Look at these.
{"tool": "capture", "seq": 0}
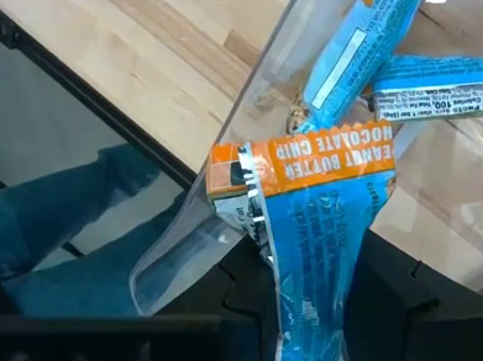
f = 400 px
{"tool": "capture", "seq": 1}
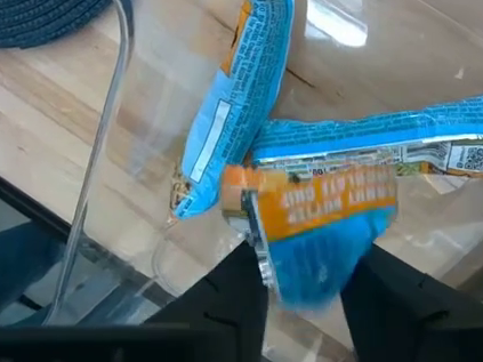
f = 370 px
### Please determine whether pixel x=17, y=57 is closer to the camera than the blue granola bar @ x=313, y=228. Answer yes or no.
no

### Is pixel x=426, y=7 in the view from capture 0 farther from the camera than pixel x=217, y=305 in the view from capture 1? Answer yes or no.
yes

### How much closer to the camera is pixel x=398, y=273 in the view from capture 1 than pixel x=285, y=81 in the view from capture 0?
6.4 in

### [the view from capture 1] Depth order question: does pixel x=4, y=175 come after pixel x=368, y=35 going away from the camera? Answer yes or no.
yes

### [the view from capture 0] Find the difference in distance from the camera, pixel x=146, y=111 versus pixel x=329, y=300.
8.7 in

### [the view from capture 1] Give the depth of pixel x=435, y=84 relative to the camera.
6.1 in

